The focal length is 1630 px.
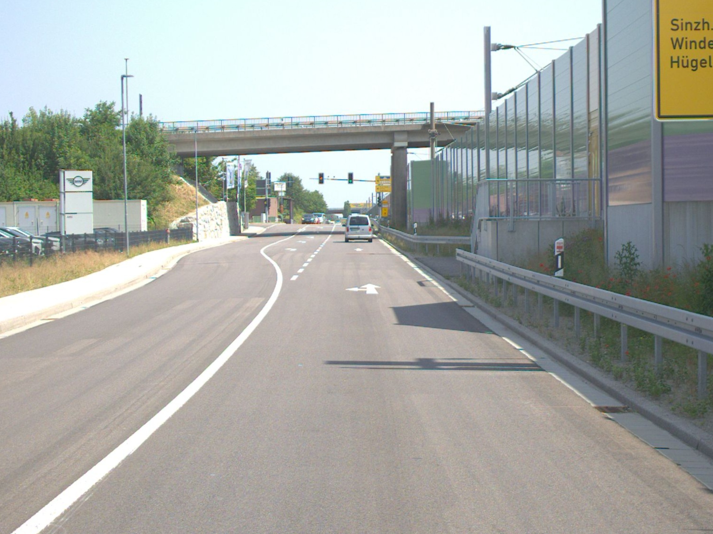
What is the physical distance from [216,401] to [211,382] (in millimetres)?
1656

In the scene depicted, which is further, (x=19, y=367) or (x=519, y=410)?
(x=19, y=367)

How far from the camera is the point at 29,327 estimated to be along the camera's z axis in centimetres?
2675

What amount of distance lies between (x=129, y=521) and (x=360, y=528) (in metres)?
1.25

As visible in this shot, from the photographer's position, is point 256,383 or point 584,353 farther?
point 584,353

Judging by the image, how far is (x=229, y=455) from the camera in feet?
37.1

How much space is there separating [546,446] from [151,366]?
7.57m

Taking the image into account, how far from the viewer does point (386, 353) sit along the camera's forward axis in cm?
2027

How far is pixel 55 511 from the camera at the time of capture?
30.0 ft

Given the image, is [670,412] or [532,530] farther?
[670,412]

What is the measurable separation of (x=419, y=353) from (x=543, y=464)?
915 centimetres

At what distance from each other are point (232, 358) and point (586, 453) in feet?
26.6

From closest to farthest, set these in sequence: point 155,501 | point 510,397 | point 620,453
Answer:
point 155,501
point 620,453
point 510,397

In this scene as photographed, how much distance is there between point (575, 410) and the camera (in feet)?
47.1

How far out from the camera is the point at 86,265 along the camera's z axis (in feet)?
157

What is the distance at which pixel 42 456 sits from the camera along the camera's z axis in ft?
37.4

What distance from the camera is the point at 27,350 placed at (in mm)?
21540

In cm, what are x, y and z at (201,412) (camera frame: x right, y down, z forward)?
(-133, 124, 1399)

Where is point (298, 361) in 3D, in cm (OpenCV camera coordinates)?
(-68, 111, 1922)

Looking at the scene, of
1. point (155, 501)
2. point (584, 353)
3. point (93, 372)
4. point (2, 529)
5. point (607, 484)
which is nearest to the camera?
point (2, 529)

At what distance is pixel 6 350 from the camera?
72.1 feet

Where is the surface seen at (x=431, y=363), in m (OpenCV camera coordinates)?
(0.87, 1.11, 18.83)

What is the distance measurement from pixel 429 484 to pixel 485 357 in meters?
9.47
